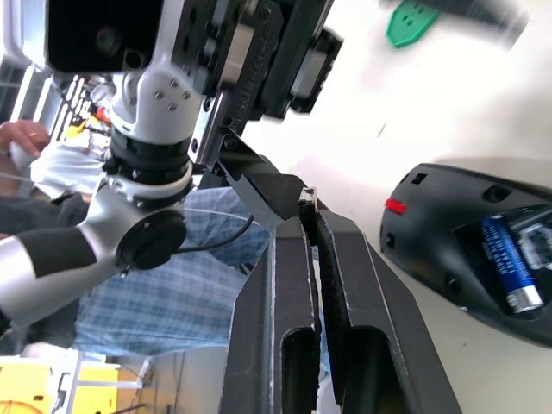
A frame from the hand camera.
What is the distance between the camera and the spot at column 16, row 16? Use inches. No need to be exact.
4 inches
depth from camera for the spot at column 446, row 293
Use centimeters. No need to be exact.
15 centimeters
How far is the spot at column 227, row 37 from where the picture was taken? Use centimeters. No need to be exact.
11 centimeters
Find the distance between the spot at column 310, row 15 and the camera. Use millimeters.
124 millimeters
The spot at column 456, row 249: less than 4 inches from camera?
no
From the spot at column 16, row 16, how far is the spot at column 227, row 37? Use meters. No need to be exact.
0.06 meters
